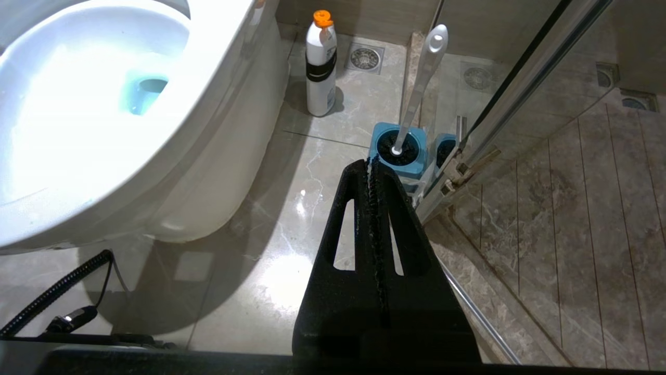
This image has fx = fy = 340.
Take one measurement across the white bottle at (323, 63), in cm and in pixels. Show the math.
Physical size ≈ 6.3 cm
Endpoints: (306, 63), (335, 63)
Apparent size = 335 - 306 = 29 px
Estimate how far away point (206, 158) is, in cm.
53.3
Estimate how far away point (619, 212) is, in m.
0.762
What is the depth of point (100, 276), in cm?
68.1
